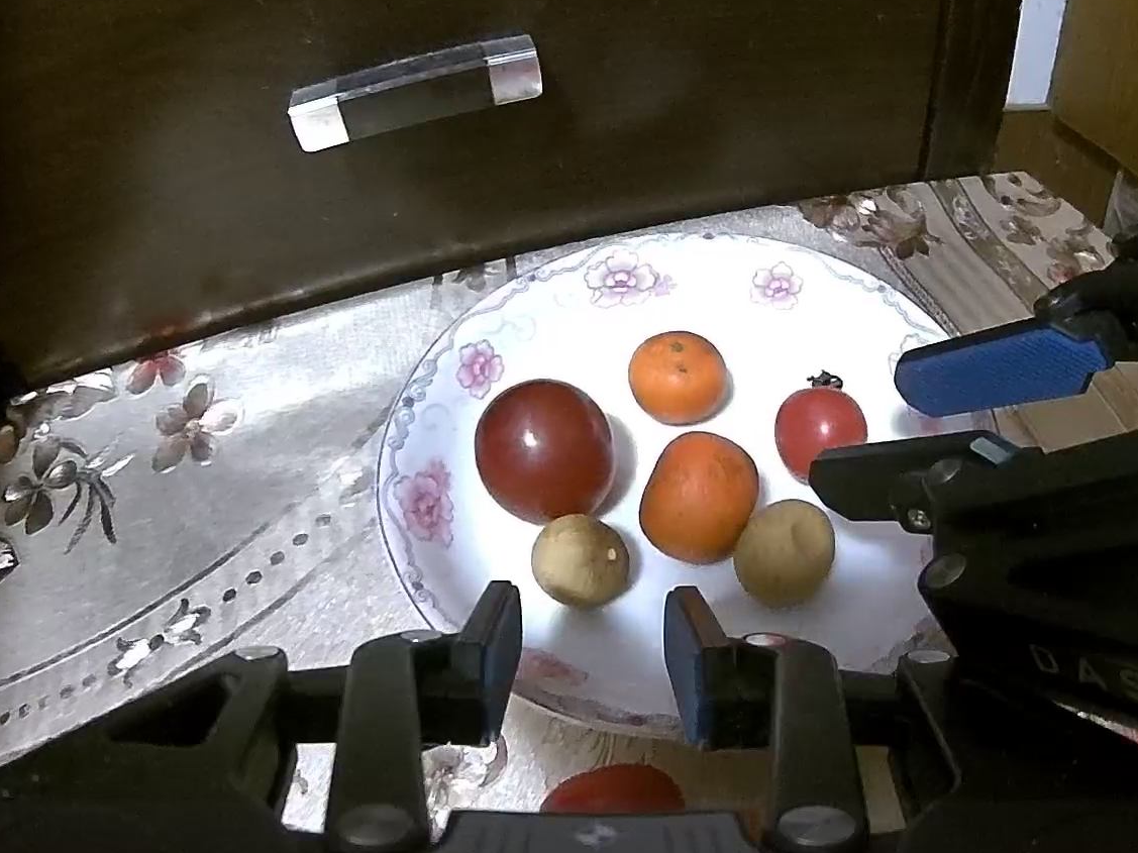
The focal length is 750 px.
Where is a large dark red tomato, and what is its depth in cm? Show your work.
Position in the image: (544, 447)
Endpoints: (476, 463), (613, 439)
Apparent size = sqrt((613 - 476)^2 + (463 - 439)^2) = 139 px
Real size ≈ 3.9 cm
Distance = focal length * real size / apparent size = 750 * 3.9 / 139 = 21.0 cm
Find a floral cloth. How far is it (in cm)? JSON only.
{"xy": [185, 533], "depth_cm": 24.2}
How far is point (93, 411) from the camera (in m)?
0.281
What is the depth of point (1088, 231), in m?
0.306
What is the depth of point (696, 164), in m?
0.305
